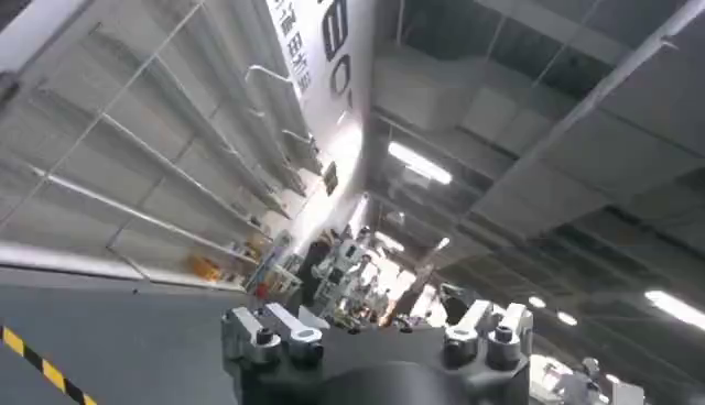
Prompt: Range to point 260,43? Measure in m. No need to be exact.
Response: 2.10

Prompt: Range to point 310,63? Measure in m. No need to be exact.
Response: 3.05

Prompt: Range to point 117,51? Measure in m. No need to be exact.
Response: 1.50

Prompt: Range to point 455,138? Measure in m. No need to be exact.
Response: 4.91

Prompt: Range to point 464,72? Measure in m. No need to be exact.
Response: 3.98

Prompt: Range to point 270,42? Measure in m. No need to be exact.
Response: 2.06

